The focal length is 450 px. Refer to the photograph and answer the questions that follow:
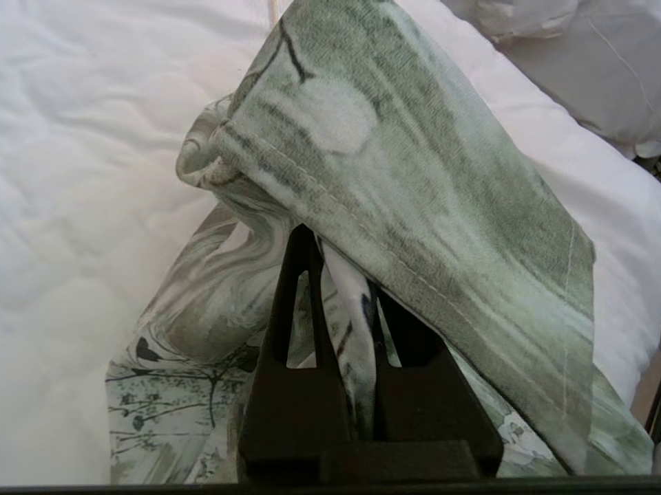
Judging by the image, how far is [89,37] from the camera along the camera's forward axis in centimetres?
40.7

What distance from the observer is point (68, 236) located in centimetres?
32.1

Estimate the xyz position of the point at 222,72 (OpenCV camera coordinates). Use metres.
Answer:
(-0.103, -0.166, 0.418)

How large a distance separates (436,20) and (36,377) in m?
0.547

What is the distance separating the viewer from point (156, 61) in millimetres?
410

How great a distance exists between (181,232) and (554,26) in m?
0.839

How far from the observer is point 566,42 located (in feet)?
2.856

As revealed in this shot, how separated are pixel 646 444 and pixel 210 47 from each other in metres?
0.519

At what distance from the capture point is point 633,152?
93.2 cm

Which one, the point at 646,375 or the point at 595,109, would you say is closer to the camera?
the point at 646,375

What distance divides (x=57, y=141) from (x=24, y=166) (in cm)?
3.3

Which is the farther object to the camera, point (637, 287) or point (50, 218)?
point (637, 287)

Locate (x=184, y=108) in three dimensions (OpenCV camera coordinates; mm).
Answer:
(-131, -124, 391)

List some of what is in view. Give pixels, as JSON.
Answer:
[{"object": "shirt", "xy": [402, 158]}]

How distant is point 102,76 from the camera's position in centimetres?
39.1

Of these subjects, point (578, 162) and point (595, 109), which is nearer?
point (578, 162)

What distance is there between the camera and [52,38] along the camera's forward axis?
39.7 centimetres

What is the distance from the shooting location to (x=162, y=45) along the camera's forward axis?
421 mm
